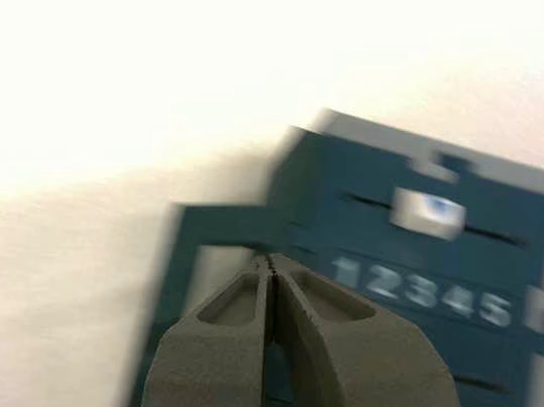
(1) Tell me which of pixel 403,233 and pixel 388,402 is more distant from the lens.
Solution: pixel 403,233
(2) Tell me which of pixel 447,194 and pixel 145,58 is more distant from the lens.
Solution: pixel 145,58
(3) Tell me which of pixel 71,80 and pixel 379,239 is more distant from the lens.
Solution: pixel 71,80
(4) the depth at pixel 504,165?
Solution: 18.1 centimeters
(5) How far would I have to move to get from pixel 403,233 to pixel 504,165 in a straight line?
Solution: 5.2 centimeters
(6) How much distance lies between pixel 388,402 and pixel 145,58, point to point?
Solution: 23.6 centimeters
